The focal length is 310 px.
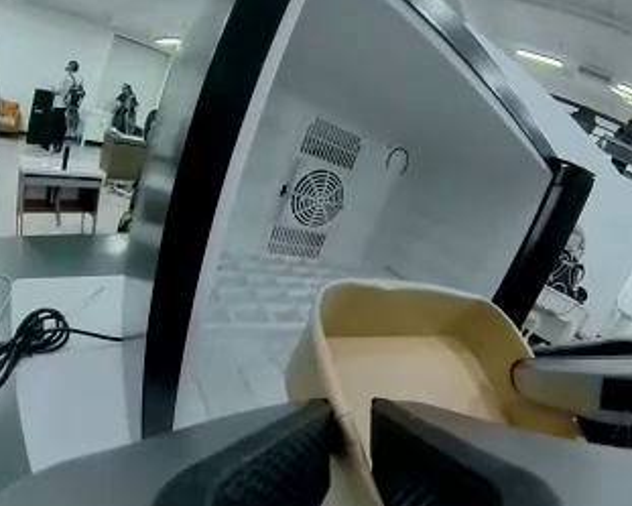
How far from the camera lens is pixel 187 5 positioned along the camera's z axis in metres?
2.905

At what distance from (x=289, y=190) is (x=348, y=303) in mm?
261

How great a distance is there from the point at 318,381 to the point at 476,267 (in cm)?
35.8

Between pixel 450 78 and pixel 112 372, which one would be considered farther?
pixel 112 372

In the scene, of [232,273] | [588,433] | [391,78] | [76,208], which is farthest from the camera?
[76,208]

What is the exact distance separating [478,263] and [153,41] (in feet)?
16.919

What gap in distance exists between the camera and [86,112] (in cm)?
373.0

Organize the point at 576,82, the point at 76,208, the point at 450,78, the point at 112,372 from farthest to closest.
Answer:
the point at 576,82, the point at 76,208, the point at 112,372, the point at 450,78

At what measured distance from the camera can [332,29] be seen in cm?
18.1

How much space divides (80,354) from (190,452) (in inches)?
17.58

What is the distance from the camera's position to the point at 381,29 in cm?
16.3

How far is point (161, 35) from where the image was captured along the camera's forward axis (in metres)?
3.610

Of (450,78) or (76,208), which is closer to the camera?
(450,78)

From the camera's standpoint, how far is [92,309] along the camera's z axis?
472 mm

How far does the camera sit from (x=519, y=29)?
382.7cm

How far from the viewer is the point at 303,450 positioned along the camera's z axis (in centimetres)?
9.1

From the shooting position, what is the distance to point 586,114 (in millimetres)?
3543

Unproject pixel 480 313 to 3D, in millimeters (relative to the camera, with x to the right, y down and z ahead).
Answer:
(113, 43, 191)

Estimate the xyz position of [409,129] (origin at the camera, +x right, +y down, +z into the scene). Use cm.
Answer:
(13.1, -17.8, 40.3)

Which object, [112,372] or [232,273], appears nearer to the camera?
[232,273]

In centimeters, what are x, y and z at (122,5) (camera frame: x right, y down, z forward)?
(-254.3, -312.1, 297.7)

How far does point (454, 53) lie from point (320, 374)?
8.12 inches

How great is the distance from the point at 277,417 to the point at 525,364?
15.7 cm
